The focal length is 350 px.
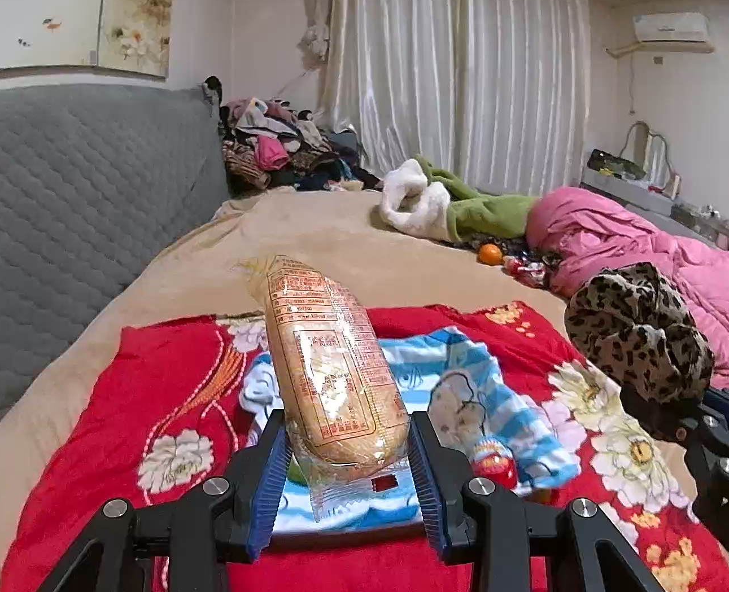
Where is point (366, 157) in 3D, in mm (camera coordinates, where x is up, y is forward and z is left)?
(1013, 2415, -22)

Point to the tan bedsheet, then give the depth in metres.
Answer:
(358, 236), 1.034 metres

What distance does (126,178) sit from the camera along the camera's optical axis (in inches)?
31.03

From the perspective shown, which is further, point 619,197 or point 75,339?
point 619,197

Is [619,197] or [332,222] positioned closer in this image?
[332,222]

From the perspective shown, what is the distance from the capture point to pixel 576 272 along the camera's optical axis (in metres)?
0.702

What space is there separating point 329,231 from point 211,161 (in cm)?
79.4

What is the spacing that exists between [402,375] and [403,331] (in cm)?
8.6

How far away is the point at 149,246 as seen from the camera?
895mm

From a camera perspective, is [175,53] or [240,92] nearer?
[175,53]

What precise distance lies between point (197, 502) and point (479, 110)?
2.856m

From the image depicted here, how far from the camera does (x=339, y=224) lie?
1.144 metres

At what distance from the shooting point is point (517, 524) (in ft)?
0.193

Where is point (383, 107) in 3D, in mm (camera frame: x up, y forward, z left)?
(1381, 2284, -148)

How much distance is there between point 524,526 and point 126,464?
1.331 feet

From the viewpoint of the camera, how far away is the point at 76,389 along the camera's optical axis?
0.403 metres

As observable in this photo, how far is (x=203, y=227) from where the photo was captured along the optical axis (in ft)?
3.509

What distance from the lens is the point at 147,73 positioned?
108.0 centimetres
